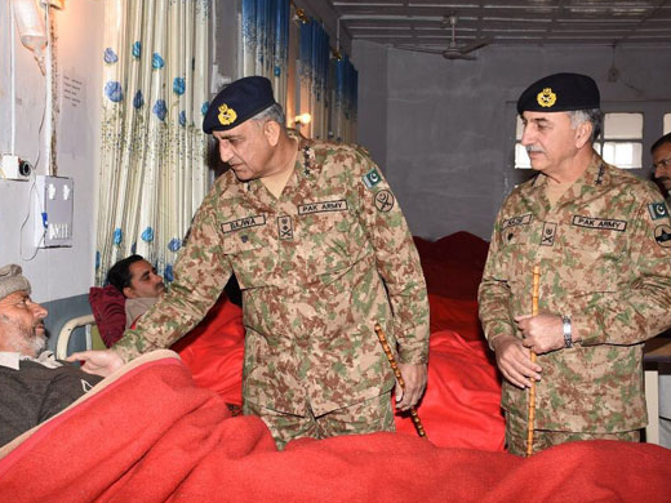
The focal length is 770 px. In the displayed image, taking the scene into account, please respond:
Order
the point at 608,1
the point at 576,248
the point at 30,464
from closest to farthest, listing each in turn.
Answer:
the point at 30,464 → the point at 576,248 → the point at 608,1

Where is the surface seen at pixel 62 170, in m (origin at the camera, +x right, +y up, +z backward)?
(-1.01, 0.30, -2.83)

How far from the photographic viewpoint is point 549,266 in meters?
2.32

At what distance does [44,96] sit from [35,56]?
156mm

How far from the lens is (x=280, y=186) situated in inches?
95.5

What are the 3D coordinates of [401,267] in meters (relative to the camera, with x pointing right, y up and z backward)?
(0.20, -0.05, -2.37)

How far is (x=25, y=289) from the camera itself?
2.23 metres

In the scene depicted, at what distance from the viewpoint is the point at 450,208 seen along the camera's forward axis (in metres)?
9.72

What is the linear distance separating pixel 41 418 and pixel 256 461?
26.5 inches

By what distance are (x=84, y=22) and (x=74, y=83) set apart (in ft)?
0.80

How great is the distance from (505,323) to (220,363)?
1.51 meters

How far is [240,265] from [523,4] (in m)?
6.14

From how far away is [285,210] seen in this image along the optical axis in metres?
2.40

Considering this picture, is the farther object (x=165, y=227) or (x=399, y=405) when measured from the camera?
(x=165, y=227)

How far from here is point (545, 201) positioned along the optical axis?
239 cm

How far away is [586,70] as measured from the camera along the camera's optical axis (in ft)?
31.6

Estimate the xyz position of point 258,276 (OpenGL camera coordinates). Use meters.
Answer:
(-0.24, -0.08, -2.38)

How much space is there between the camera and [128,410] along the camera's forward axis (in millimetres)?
1703

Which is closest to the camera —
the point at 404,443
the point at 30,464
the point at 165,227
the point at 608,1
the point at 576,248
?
the point at 30,464

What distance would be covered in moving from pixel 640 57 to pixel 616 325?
829 cm

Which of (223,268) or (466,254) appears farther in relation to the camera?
(466,254)

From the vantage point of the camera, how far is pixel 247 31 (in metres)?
4.59

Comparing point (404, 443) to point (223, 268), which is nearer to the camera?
point (404, 443)
